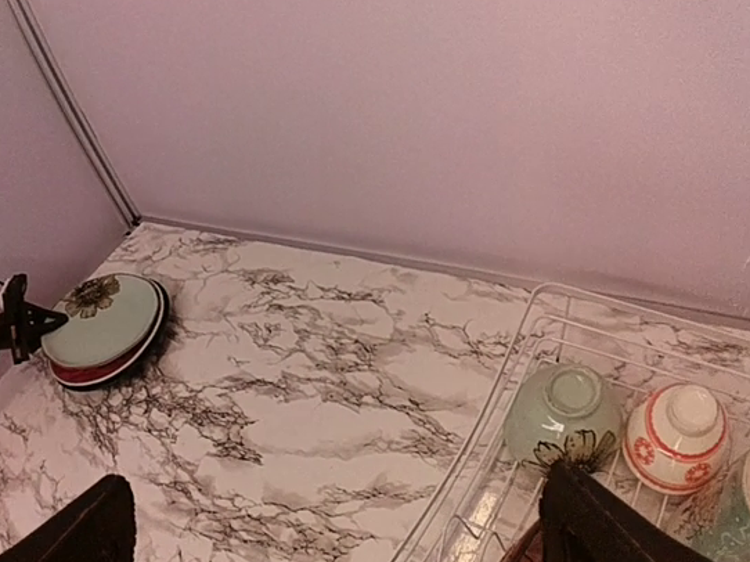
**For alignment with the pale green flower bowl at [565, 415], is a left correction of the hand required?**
No.

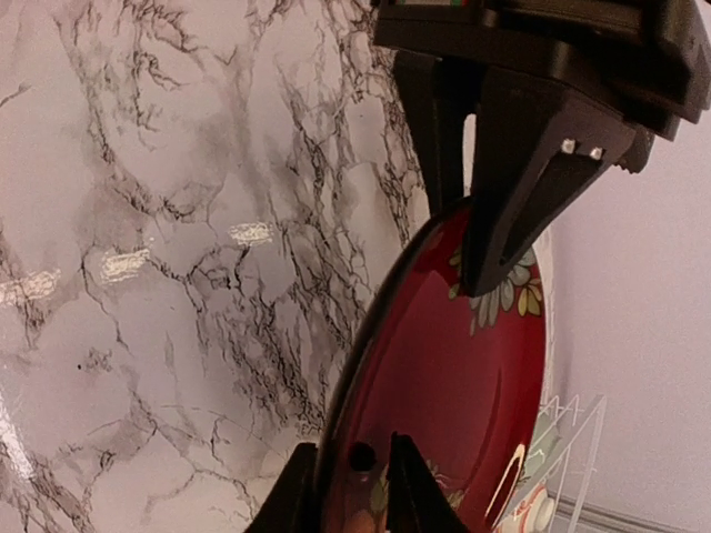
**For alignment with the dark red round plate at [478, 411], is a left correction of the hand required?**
No.

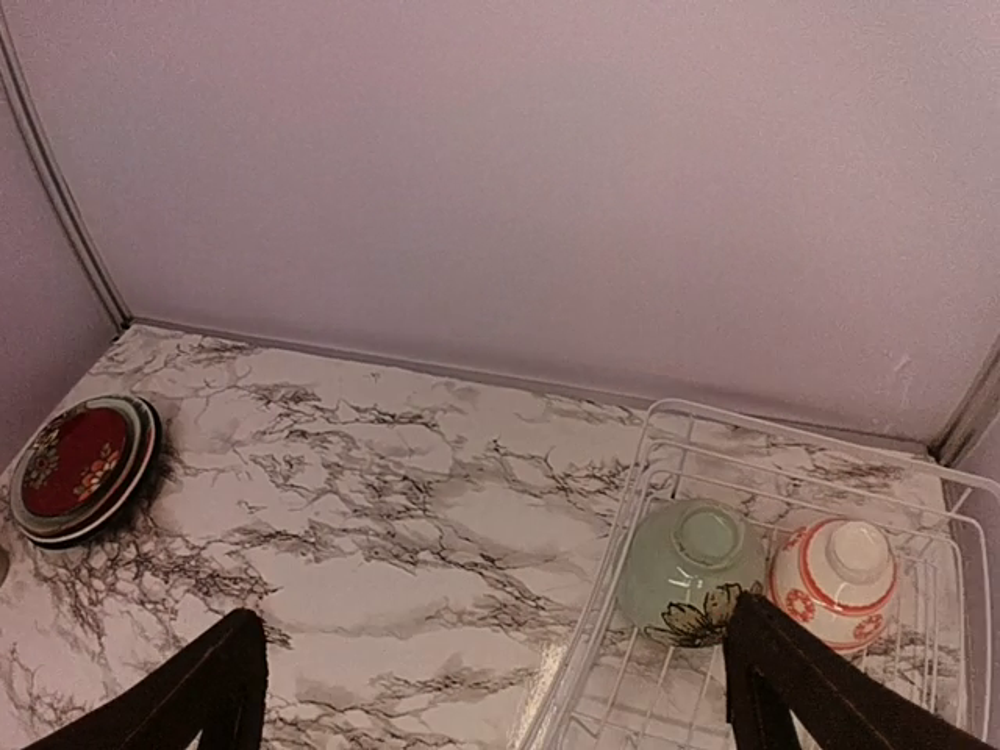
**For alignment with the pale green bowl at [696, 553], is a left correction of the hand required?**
No.

